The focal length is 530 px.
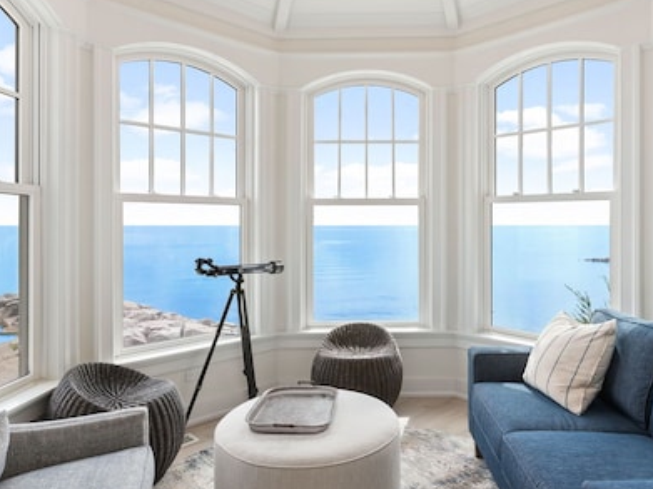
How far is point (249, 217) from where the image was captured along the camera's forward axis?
400 cm

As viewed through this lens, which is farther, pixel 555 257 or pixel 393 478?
pixel 555 257

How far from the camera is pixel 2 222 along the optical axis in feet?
9.27

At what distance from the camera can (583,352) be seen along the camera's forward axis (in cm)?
243

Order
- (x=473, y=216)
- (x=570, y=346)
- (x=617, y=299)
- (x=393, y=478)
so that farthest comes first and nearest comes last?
(x=473, y=216)
(x=617, y=299)
(x=570, y=346)
(x=393, y=478)

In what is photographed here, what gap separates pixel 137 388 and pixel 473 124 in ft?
9.32

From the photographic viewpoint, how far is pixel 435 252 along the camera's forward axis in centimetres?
401

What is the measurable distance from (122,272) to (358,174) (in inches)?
71.7

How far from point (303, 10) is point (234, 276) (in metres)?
2.02

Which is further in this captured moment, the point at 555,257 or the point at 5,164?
the point at 555,257

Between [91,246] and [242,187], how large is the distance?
1.18 m

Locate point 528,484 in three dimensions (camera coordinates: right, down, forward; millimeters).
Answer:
(726, 857, 1865)

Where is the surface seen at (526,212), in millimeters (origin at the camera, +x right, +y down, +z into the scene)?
(1453, -232, 3696)

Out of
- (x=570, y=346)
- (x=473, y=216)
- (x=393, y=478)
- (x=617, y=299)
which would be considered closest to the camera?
(x=393, y=478)

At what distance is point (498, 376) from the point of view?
2.90m

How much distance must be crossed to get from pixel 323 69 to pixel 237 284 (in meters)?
1.77

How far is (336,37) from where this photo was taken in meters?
3.96

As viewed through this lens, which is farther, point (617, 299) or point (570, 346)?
point (617, 299)

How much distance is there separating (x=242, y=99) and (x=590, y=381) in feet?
9.87

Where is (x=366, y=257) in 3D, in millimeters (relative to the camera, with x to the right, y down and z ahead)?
(326, 101, 4151)

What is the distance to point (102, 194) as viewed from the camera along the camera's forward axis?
3.24 m

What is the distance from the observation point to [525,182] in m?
3.68

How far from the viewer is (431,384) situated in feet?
13.2
